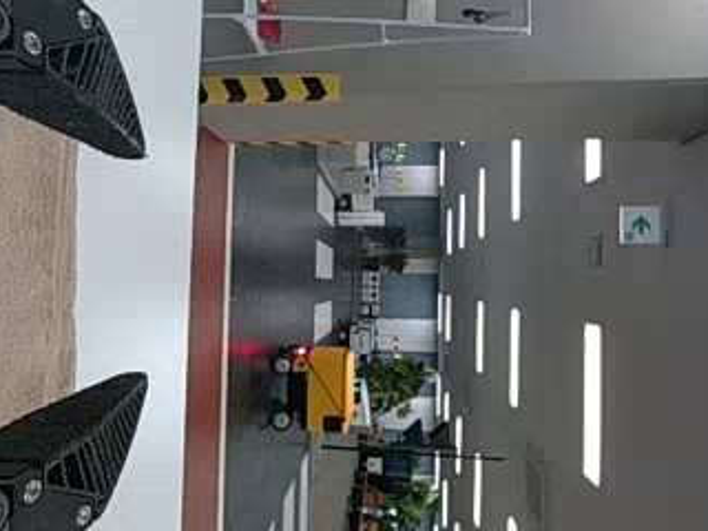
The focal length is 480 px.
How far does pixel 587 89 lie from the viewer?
84.38 inches

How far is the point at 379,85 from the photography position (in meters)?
2.148

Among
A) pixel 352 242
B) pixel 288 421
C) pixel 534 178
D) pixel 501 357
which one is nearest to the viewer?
pixel 288 421

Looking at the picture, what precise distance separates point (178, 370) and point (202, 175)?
245.2cm

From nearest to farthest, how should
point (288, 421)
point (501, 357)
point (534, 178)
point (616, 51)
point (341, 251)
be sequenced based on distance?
point (616, 51) < point (288, 421) < point (534, 178) < point (501, 357) < point (341, 251)

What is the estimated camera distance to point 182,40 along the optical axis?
0.534m

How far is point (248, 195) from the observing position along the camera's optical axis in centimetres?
374.1

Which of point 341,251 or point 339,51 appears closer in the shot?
point 339,51

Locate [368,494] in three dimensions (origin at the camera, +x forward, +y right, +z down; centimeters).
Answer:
(1216.2, 34.9, 579.0)

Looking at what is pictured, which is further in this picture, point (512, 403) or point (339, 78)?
point (512, 403)

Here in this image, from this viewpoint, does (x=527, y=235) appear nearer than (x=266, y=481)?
No

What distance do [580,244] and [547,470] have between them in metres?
2.373

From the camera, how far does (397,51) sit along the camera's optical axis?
6.982ft

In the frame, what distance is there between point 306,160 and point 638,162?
3.860 metres

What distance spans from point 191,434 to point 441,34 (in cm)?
250.1

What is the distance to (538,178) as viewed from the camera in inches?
218.38

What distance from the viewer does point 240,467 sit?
3.572 meters

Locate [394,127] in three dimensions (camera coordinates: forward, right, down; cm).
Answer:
(265.0, 22.1, -76.1)

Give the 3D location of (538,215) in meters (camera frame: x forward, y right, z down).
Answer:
(5.528, 2.081, -0.566)

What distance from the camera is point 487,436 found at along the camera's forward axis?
26.140 feet

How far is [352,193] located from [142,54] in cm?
861.9

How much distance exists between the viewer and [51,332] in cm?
33.0

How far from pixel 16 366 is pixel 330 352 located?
13.400ft
